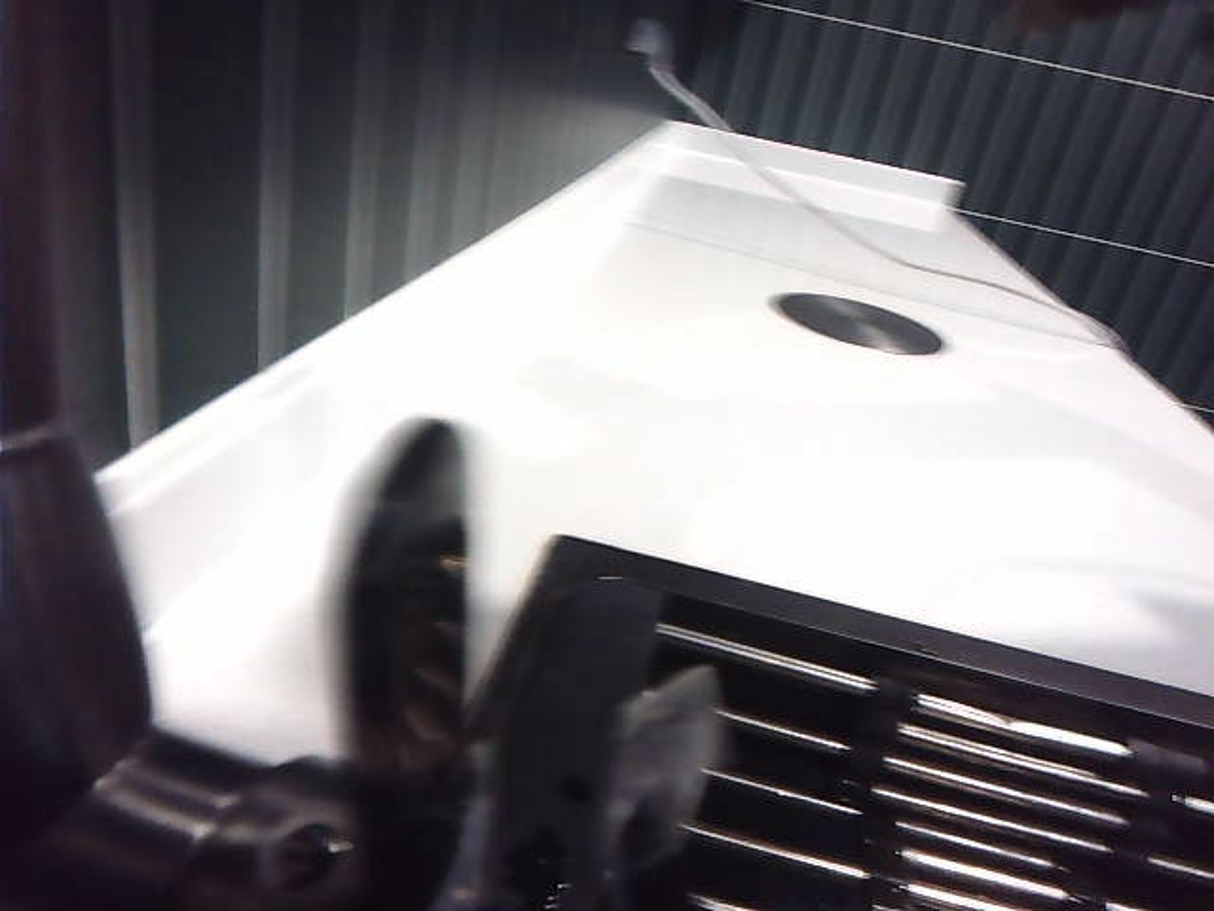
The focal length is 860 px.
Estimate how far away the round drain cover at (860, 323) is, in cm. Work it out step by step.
Actual span ≈ 15.6 cm
Opposite edges: (774, 302), (941, 344)
Span in the image = √((941 - 774)² + (344 - 302)²) = 172 px
Distance from the camera = focal length × actual span / span in the image = 860 × 15.6 / 172 = 78.0 cm
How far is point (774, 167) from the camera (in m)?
1.364
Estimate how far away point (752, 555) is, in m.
0.391
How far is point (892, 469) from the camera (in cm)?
51.2
